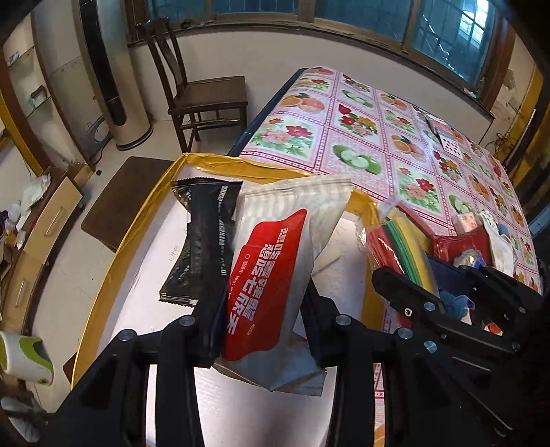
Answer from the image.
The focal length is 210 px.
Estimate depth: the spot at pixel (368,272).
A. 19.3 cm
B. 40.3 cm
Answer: A
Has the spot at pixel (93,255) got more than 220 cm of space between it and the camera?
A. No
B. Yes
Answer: A
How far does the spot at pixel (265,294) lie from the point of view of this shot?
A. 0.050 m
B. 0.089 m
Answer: B
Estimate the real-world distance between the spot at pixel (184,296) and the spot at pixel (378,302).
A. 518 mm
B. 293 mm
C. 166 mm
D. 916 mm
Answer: C
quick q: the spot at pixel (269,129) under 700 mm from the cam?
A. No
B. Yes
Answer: B
